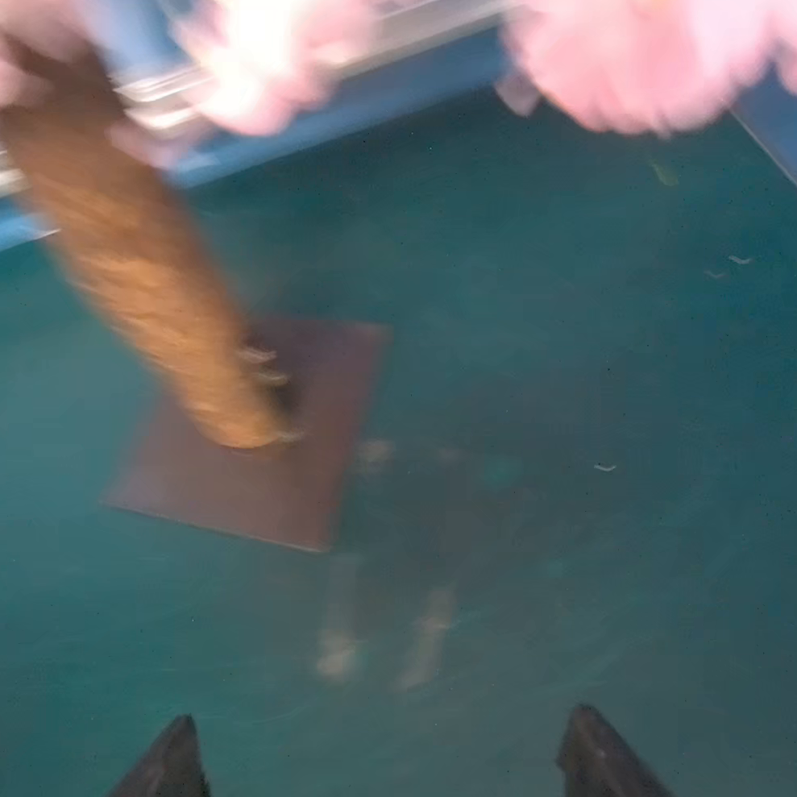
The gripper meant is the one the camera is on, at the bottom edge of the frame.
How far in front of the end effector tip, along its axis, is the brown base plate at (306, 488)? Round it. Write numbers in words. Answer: Twenty-three centimetres
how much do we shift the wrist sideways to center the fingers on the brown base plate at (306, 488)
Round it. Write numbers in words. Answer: Left four centimetres
